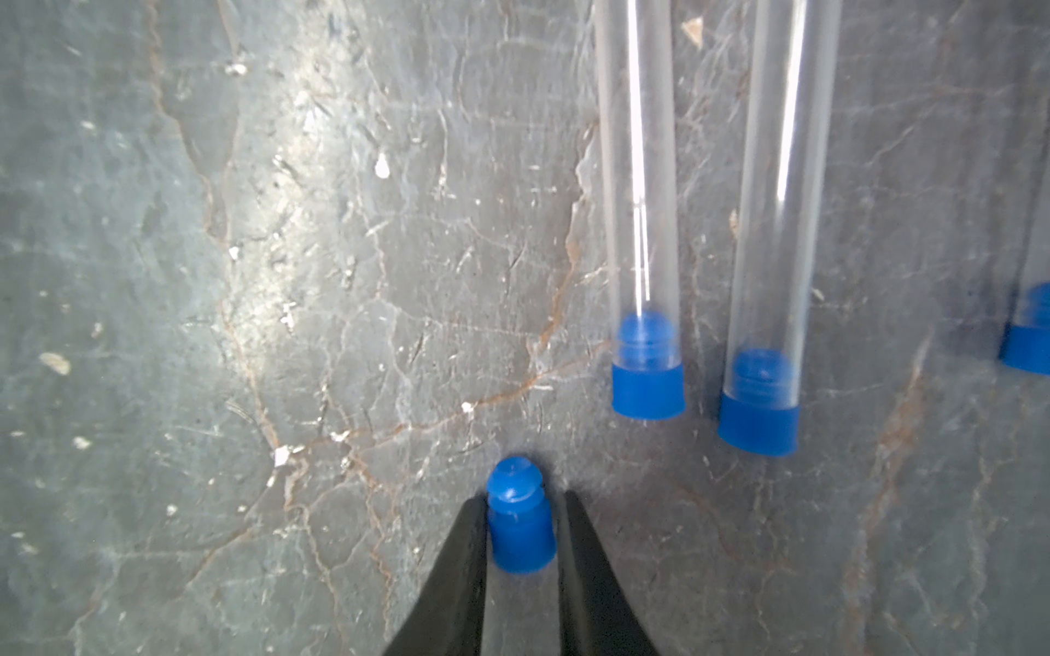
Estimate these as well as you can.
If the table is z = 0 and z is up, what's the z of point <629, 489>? 0.0 cm
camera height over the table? 9.0 cm
